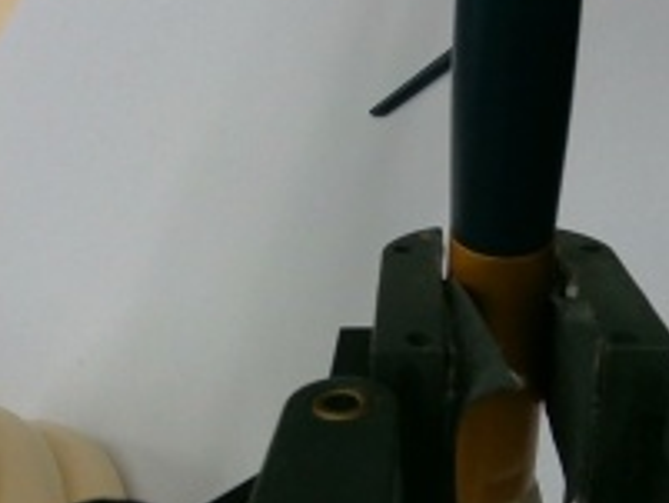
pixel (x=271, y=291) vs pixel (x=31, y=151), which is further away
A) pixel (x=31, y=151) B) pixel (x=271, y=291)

A)

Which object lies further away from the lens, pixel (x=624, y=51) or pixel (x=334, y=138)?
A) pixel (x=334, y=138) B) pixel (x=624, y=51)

A)

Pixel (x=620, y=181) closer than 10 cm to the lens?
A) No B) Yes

A)

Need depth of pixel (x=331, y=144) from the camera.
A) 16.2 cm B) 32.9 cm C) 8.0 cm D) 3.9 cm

B)

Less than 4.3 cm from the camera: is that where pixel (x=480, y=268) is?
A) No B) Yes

A)

